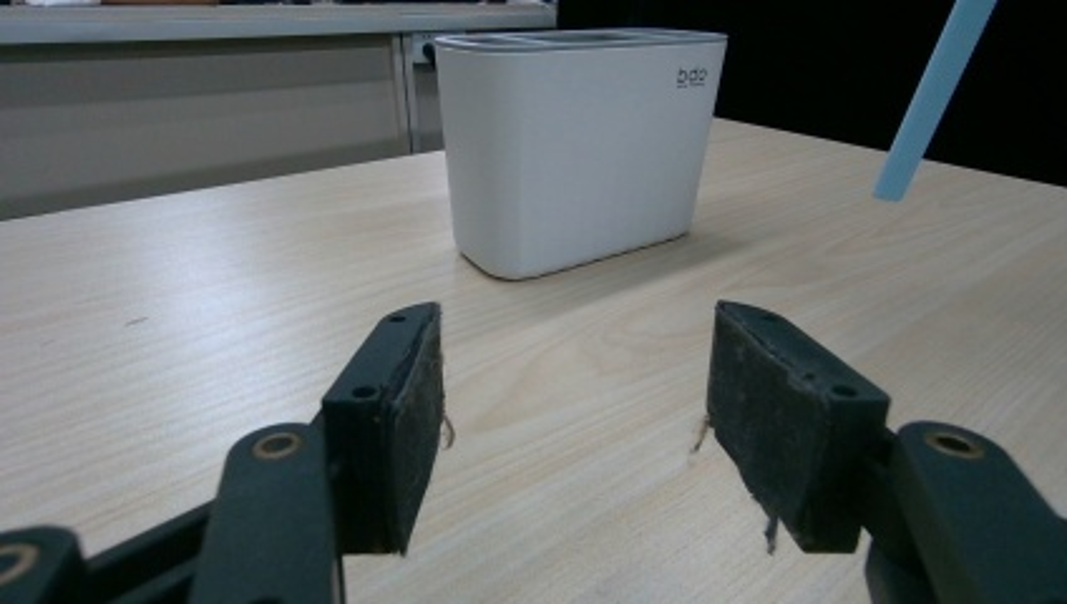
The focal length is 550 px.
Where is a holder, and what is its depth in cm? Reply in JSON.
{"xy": [572, 162], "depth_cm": 26.0}
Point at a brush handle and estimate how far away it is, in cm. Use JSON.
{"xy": [929, 101], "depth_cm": 21.9}
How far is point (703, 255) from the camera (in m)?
0.31
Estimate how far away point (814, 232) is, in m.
0.34
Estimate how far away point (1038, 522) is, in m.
0.05
